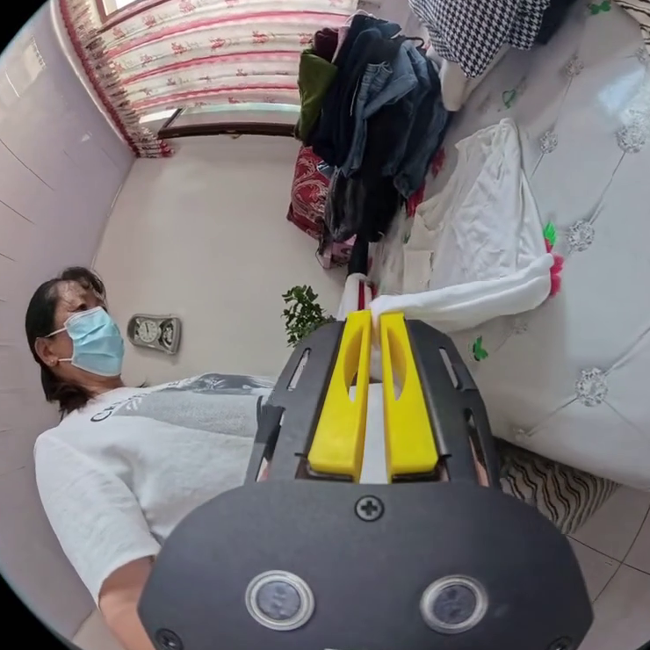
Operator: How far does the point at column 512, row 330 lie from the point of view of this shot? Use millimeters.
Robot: 267 millimeters.
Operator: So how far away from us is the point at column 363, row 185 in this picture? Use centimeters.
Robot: 74.5 centimeters.
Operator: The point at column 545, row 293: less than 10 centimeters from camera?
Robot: No.
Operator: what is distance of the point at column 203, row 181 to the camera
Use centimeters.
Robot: 174.8 centimeters.
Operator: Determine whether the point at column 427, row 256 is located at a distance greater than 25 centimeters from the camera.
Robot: Yes.
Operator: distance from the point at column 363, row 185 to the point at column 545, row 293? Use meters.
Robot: 0.701 meters.
